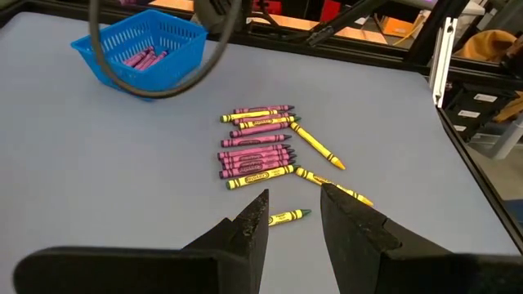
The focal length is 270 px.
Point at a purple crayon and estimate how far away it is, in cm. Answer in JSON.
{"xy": [273, 126], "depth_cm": 35.0}
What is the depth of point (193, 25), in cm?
40.4
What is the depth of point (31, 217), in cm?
23.2
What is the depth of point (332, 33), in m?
0.477
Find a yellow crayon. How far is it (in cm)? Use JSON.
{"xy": [328, 154], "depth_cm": 32.9}
